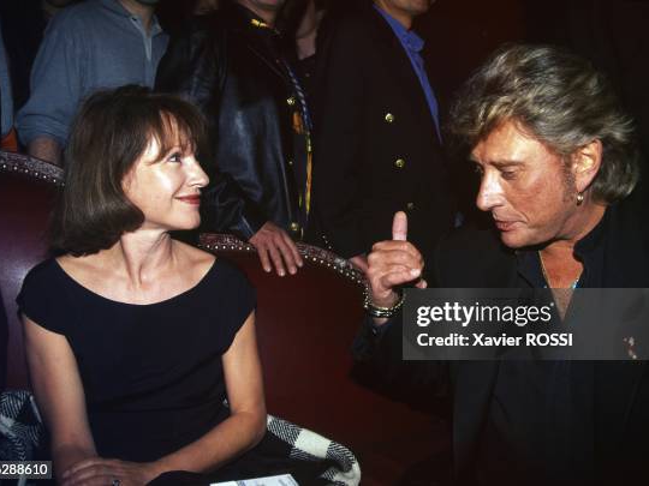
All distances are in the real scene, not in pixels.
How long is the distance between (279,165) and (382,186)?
0.41m

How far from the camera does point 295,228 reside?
2.49 metres

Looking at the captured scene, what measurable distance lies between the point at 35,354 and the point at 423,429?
129 cm

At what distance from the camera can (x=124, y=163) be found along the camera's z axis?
1769mm

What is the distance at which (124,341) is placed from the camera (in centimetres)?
179

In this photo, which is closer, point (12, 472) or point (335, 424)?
point (12, 472)

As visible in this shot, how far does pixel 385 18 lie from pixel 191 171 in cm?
124

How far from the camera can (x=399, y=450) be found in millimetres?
2123

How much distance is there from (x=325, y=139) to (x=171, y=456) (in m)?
1.26

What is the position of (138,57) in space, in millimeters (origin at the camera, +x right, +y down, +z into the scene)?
(-719, -722, 2498)

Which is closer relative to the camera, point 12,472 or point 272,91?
point 12,472

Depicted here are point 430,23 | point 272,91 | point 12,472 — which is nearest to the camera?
point 12,472

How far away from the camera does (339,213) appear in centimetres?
242

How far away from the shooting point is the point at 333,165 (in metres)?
2.39

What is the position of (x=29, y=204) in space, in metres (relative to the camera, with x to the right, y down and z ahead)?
(-0.86, -0.11, 1.88)

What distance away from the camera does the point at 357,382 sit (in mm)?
2106

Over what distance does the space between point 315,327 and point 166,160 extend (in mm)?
695

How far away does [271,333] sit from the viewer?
6.56ft

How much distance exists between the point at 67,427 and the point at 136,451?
194 millimetres

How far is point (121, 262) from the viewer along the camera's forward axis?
6.14 ft

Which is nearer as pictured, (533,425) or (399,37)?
(533,425)

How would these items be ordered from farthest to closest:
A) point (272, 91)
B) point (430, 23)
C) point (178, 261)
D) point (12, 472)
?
point (430, 23)
point (272, 91)
point (178, 261)
point (12, 472)

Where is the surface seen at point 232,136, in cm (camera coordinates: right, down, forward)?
(-34, -40, 241)
